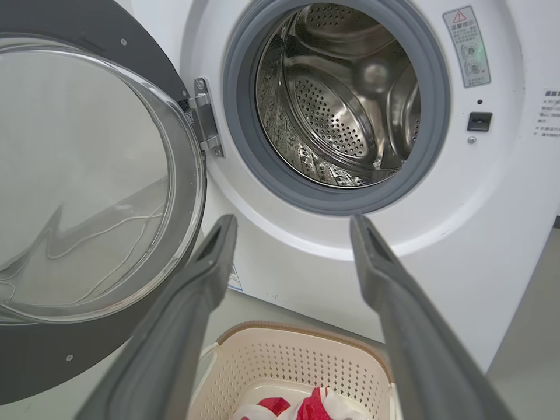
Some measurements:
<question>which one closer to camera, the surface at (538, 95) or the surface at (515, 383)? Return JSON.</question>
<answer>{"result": "surface at (538, 95)"}</answer>
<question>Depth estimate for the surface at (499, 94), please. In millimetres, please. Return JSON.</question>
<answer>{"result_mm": 304}</answer>
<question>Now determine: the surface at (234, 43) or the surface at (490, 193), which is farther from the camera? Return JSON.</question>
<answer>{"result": "surface at (234, 43)"}</answer>
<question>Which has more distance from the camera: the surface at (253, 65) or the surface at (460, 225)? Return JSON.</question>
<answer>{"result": "surface at (253, 65)"}</answer>
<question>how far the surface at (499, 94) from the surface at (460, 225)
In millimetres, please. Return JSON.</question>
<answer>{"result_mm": 169}</answer>
